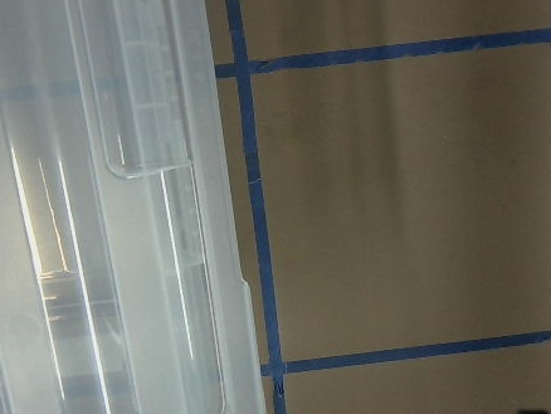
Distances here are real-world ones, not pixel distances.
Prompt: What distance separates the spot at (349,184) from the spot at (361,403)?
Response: It comes to 7.2 in.

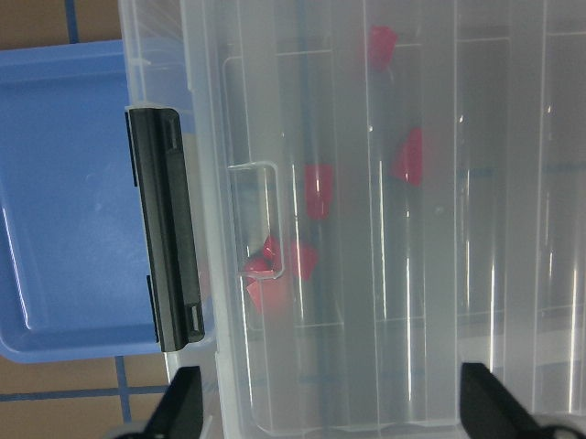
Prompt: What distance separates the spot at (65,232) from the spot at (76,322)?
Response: It comes to 4.1 in.

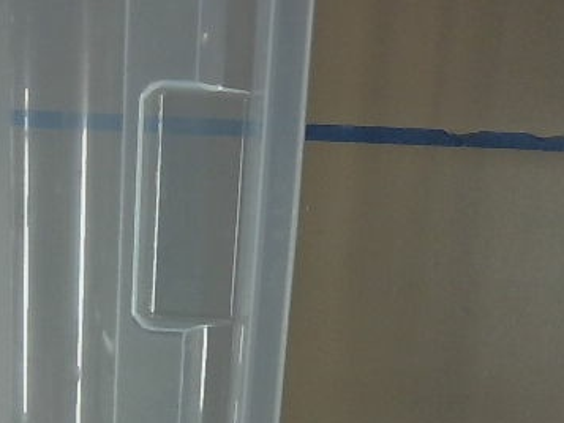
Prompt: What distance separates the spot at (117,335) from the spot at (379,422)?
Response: It comes to 7.1 in.

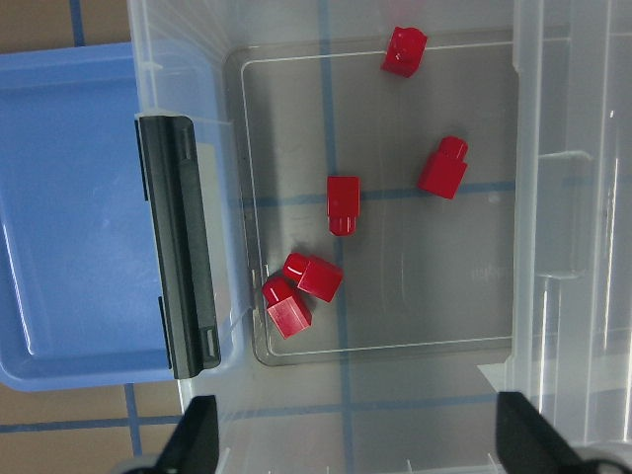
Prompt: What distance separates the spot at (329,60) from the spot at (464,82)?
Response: It comes to 5.2 in.

